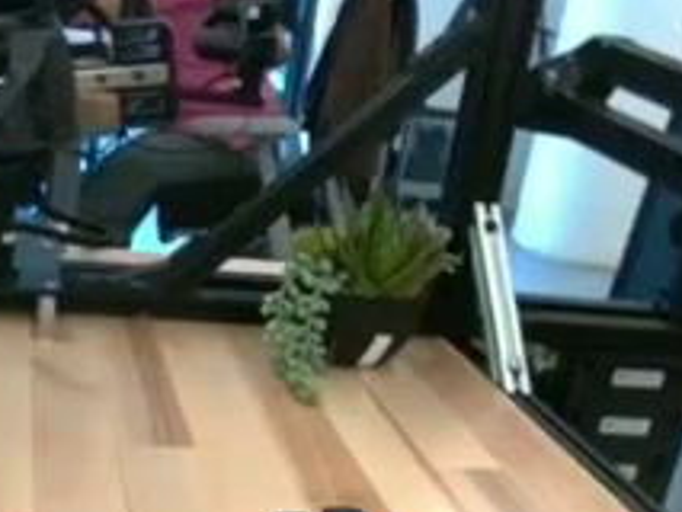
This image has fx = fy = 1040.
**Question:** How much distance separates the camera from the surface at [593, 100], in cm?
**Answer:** 88.6cm

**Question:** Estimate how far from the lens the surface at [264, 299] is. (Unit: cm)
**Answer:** 79.7cm

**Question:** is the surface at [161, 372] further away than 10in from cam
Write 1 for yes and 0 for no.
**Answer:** 1

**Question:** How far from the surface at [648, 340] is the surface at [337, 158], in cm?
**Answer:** 31.0cm

